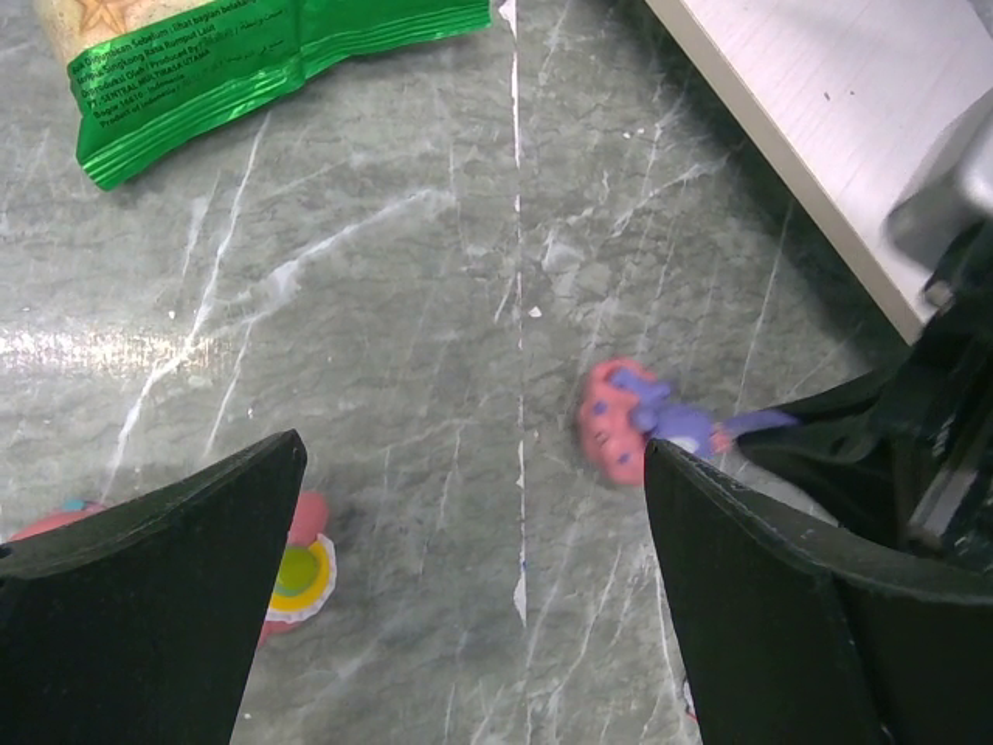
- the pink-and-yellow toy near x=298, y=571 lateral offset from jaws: Left by 6.0 cm.
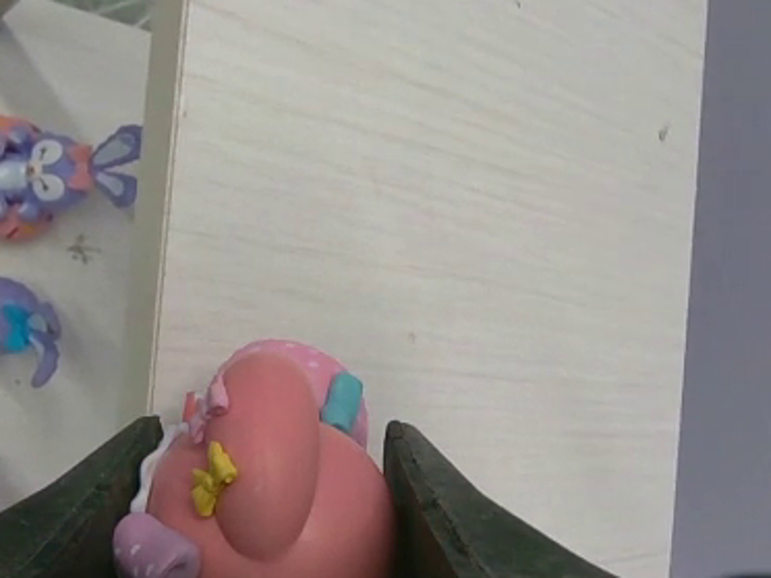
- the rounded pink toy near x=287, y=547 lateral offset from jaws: Right by 0.4 cm.
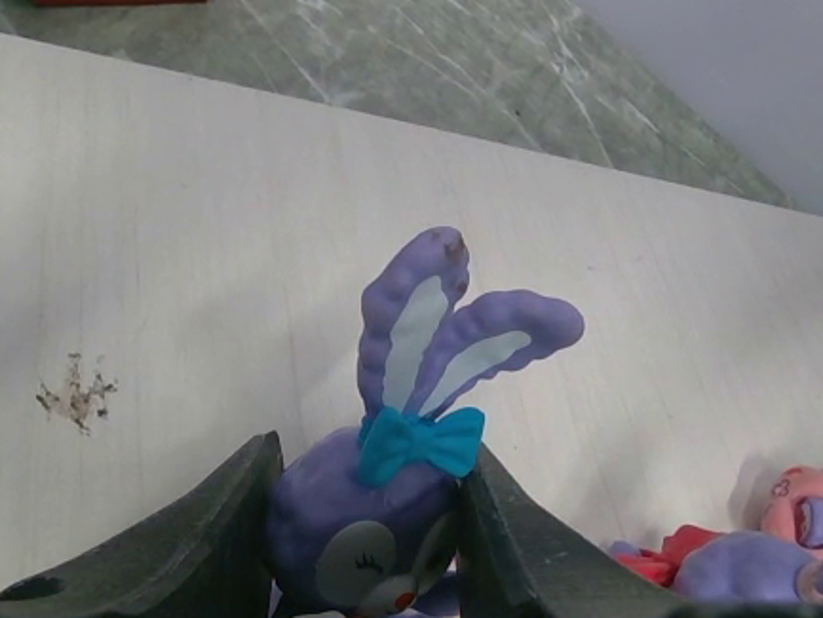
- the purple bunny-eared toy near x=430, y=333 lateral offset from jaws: Right by 1.1 cm.
